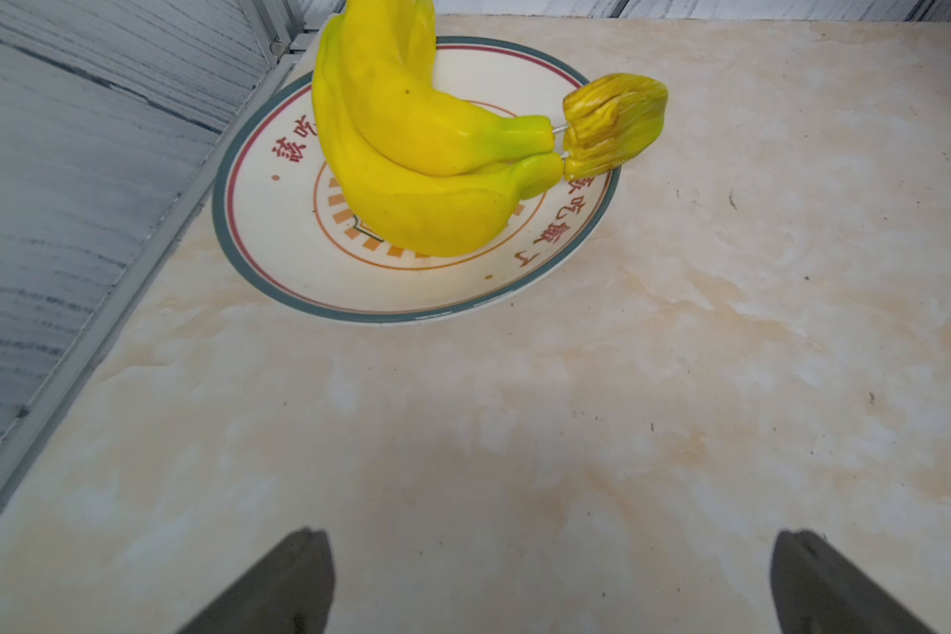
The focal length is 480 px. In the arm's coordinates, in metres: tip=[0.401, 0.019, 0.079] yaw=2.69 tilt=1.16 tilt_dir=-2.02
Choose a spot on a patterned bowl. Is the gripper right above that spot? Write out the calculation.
Patterned bowl: at (298, 242)
Going straight down, the gripper lands at: (538, 594)
Offset right in the picture ~ -0.109 m
Offset up in the picture ~ 0.126 m
Picture right, in the arm's axes = (cos(yaw), sin(yaw)) = (cos(2.69), sin(2.69)) = (-0.900, 0.436)
Picture up, in the arm's axes = (-sin(yaw), cos(yaw)) = (-0.436, -0.900)
Move = offset right * picture right + offset up * picture up = -0.109 * (-0.900, 0.436) + 0.126 * (-0.436, -0.900) = (0.043, -0.161) m
Target = tip + move = (0.401, 0.019) + (0.043, -0.161) = (0.444, -0.142) m
Distance to move = sqrt(0.043**2 + (-0.161)**2) = 0.167 m
Lined up (within 0.02 m)? 0.167 >= 0.02, so no
